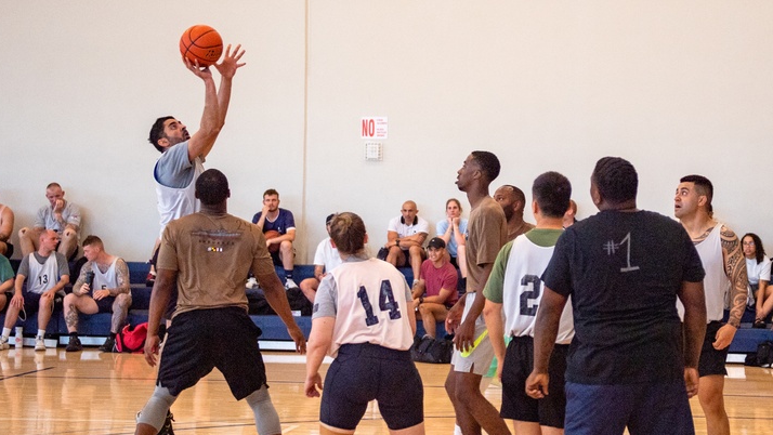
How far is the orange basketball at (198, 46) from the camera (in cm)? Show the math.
Edge pixels: (179, 46), (223, 46)
Physical span ≈ 25.6 cm
Span in pixels = 223 − 179 = 44 px
Focal length ≈ 1120 px
Distance from the camera = focal length × physical span / span in pixels = 1120 × 25.6 / 44 = 651.6 cm
